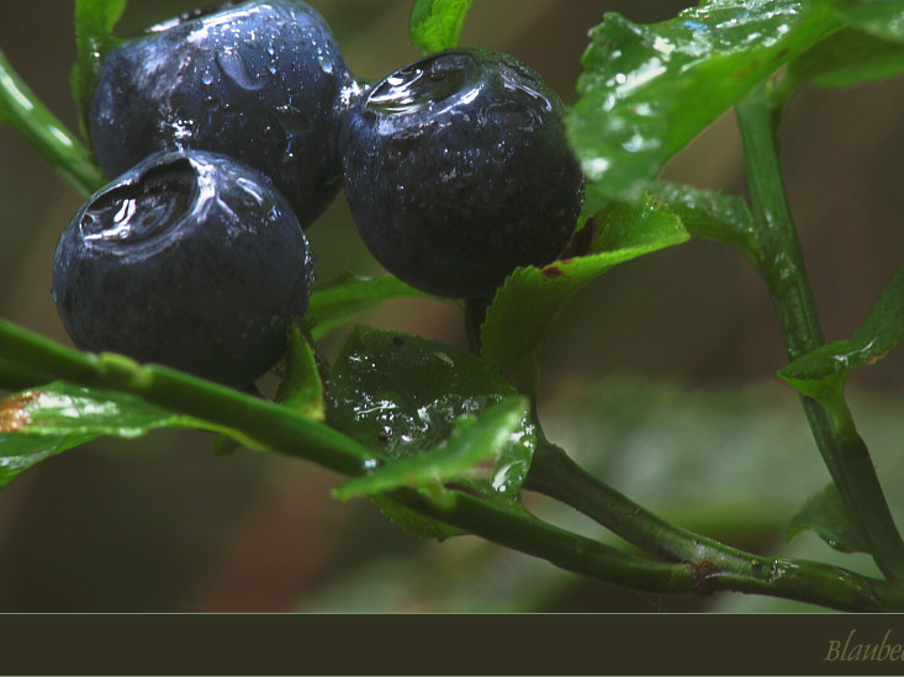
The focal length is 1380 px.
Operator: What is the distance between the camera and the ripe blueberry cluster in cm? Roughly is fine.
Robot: 4 cm.
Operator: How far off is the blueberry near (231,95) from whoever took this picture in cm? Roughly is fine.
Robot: 4 cm.
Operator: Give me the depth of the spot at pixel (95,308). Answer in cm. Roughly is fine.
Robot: 4 cm.
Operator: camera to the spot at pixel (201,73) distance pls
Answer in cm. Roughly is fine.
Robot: 4 cm.
